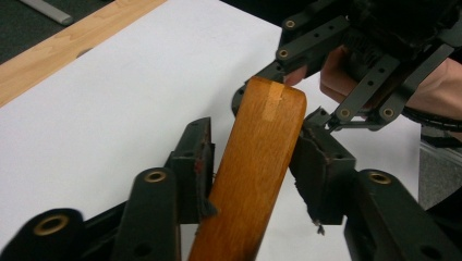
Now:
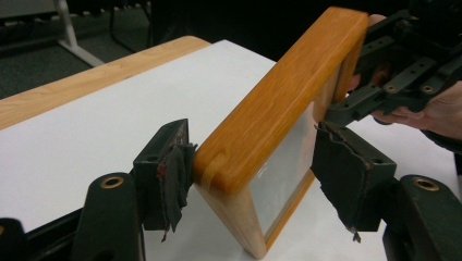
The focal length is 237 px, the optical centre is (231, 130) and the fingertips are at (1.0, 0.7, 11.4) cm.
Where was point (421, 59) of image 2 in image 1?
[381, 58]
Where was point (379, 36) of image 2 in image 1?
[330, 18]
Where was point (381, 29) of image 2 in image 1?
[333, 7]
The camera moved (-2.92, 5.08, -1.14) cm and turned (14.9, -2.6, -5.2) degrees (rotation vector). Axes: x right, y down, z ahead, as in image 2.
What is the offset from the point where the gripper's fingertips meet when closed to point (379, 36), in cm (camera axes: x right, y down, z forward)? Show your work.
Match in image 1: (330, 18)
Lens distortion: small
With the camera's turn undone = (330, 18) rotated by (-14.9, 2.6, 5.2) degrees = (341, 94)
Parallax in y = 94 - 36 = 58 px
Pixels from centre = 94 - 130 = -36 px
Depth = (focal length * move down - pixels from centre * move ahead) / parallax = (237 * 5.08 - (-36) * (-1.14)) / 58 = (1203.96 - 41.04) / 58 = 1162.92 / 58 = 20.1 cm
Right of the camera ~ 12.8 cm
Down from the camera ~ -8.1 cm
Offset = (right, down, depth) - fingertips = (12.8, -8.1, 20.1) - (1.0, 0.7, 11.4) = (11.8, -8.8, 8.7) cm
If I closed now, would that point be between the fingertips? no
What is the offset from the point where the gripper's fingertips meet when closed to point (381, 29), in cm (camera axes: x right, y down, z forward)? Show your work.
Match in image 1: (333, 7)
Lens distortion: small
With the camera's turn undone = (333, 7) rotated by (-14.9, 2.6, 5.2) degrees = (344, 85)
Parallax in y = 85 - 29 = 56 px
Pixels from centre = 85 - 130 = -45 px
Depth = (focal length * move down - pixels from centre * move ahead) / parallax = (237 * 5.08 - (-45) * (-1.14)) / 56 = (1203.96 - 51.3) / 56 = 1152.66 / 56 = 20.6 cm
Right of the camera ~ 13.3 cm
Down from the camera ~ -8.8 cm
Offset = (right, down, depth) - fingertips = (13.3, -8.8, 20.6) - (1.0, 0.7, 11.4) = (12.3, -9.5, 9.2) cm
If I closed now, would that point be between the fingertips? no
